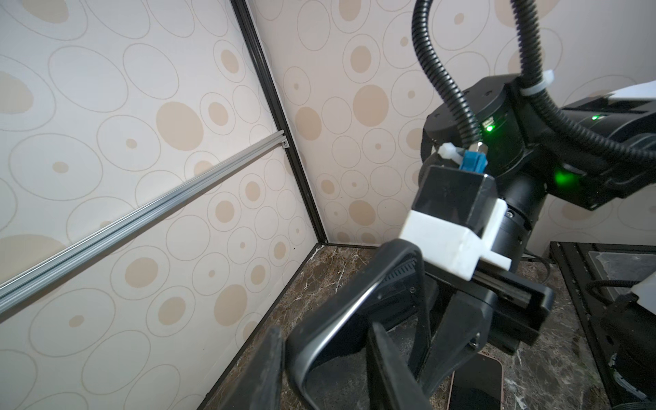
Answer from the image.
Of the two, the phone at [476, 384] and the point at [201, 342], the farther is the point at [201, 342].
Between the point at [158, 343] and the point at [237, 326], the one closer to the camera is the point at [158, 343].
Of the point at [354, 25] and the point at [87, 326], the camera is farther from the point at [354, 25].
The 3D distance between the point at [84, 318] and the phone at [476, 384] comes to 0.71 m.
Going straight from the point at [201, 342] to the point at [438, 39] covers 0.88 m.
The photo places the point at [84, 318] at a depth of 0.41 m.
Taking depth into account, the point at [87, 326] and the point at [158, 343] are 0.14 m apart.
